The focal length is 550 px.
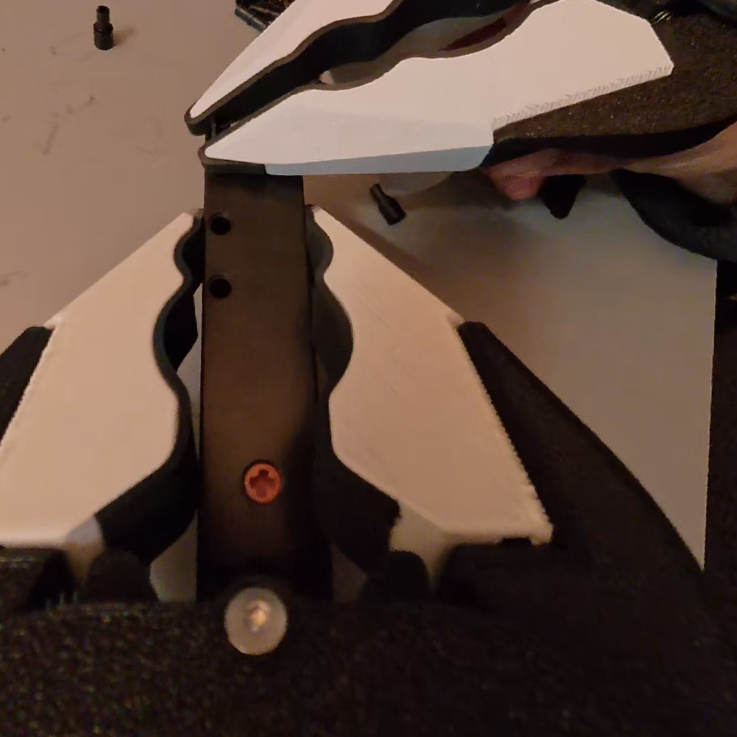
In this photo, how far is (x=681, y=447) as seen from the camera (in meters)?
0.232

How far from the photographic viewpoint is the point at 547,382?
217 millimetres

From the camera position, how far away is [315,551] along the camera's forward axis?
0.355 ft

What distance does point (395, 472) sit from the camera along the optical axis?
76 mm

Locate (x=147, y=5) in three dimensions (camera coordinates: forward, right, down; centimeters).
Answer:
(19.3, -9.1, -15.1)

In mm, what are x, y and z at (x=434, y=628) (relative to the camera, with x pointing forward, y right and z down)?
(59, 5, 23)

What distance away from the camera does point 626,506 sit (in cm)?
7.8

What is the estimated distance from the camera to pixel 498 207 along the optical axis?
0.235 meters

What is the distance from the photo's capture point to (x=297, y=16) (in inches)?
4.55

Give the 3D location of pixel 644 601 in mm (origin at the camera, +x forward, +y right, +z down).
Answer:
(69, 27, 23)

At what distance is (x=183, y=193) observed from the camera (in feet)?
0.584

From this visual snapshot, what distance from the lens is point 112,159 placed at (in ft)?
0.558
